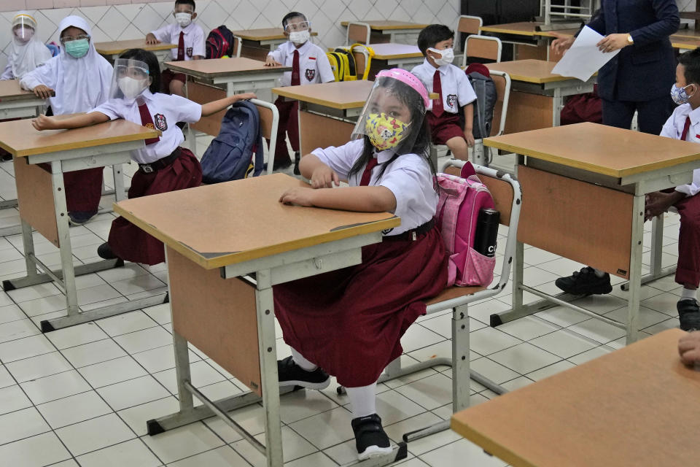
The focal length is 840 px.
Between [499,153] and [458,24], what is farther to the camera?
[458,24]

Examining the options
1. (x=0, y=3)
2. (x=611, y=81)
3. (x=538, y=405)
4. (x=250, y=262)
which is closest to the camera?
(x=538, y=405)

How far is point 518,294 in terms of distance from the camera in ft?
12.0

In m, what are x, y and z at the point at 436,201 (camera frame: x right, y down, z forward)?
(0.27, -0.10, 2.66)

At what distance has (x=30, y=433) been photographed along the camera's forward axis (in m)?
2.83

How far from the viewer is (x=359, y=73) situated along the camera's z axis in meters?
6.42

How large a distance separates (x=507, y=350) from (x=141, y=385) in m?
1.44

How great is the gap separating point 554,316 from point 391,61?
3870 mm

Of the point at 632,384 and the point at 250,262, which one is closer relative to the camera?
the point at 632,384

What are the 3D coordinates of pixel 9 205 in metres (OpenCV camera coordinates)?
(-2.24, -0.19, 5.52)

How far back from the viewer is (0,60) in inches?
293

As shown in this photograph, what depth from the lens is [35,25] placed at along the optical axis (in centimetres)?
668

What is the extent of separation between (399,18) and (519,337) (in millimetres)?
6875

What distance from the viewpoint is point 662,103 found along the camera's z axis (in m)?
4.10

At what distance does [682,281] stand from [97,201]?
3.05 meters

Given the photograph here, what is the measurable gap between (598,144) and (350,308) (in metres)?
1.36

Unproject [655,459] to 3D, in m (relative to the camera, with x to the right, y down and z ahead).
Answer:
(0.46, 0.34, 1.27)

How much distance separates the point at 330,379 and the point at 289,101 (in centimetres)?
344

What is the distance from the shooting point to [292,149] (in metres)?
6.66

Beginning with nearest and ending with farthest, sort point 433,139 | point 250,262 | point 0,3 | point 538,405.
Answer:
point 538,405 → point 250,262 → point 433,139 → point 0,3

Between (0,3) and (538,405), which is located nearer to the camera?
(538,405)

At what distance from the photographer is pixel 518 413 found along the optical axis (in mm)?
1400

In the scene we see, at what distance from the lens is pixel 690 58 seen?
348cm
